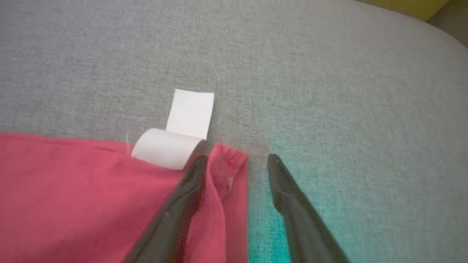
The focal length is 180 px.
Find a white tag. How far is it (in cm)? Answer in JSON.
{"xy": [165, 147], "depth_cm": 9.6}
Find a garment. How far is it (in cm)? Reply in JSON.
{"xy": [83, 194], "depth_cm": 8.5}
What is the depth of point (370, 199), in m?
0.11
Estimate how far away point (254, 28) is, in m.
0.15
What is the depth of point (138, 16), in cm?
13.9
